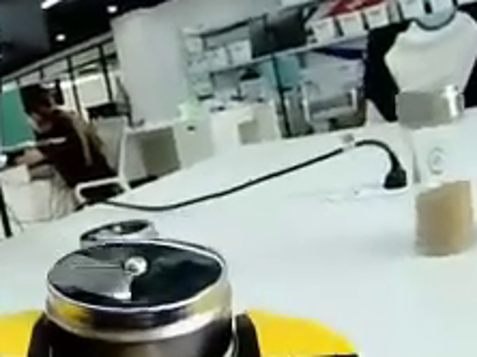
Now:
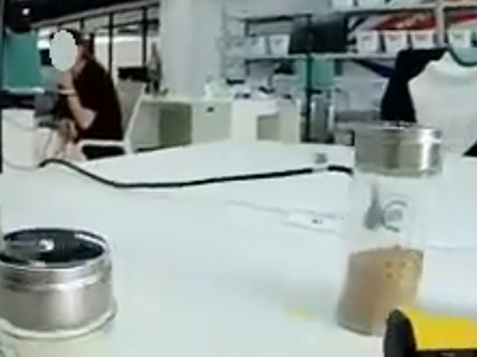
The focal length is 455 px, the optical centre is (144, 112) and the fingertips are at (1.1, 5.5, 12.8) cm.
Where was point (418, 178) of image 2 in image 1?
[450, 124]
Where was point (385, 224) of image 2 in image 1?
[431, 170]
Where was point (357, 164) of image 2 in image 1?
[403, 126]
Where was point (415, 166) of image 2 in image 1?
[447, 115]
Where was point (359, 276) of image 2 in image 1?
[428, 212]
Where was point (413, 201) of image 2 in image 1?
[448, 145]
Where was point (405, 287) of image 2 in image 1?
[464, 212]
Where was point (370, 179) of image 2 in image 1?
[415, 135]
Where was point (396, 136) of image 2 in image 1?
[427, 95]
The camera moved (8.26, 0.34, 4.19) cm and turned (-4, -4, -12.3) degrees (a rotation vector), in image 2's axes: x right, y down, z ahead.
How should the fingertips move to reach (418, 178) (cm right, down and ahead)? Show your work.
In image 1: (450, 124)
Lens distortion: too large to triangulate
Depth by eye: about 20.8 cm
Right of the camera: about 14.5 cm
Down from the camera: about 3.6 cm
From the fingertips = (right, down, depth) - fingertips = (14.5, 3.6, 20.8) - (1.1, 5.5, 12.8) = (13.4, -1.9, 8.0) cm
Is that point where the fingertips would close? no
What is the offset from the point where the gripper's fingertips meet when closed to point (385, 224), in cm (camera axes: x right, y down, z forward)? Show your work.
In image 1: (431, 170)
Lens distortion: too large to triangulate
Depth by eye: about 21.7 cm
Right of the camera: about 13.1 cm
Down from the camera: about 6.1 cm
From the fingertips = (right, down, depth) - fingertips = (13.1, 6.1, 21.7) - (1.1, 5.5, 12.8) = (12.0, 0.6, 8.9) cm
Is that point where the fingertips would close? no
